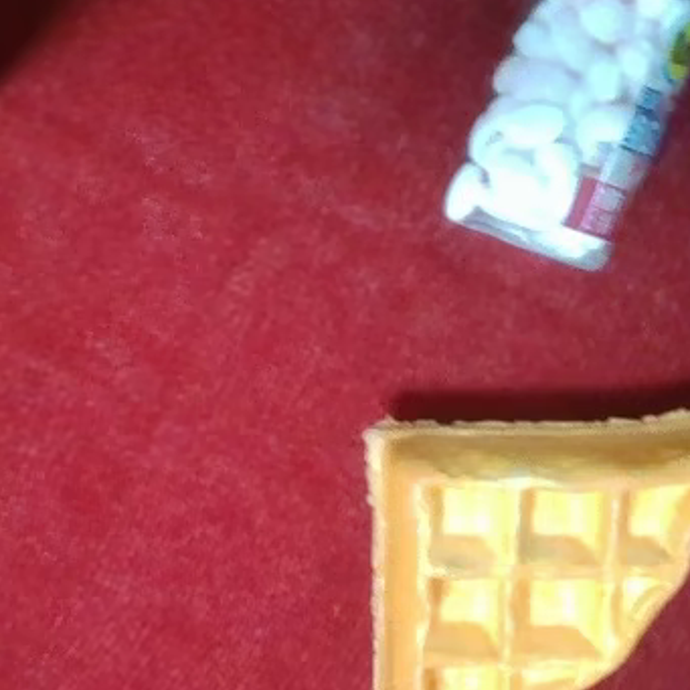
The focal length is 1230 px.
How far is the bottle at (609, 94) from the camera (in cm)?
27.1
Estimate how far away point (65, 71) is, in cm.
29.8
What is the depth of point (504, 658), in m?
0.301
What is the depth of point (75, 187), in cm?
30.5
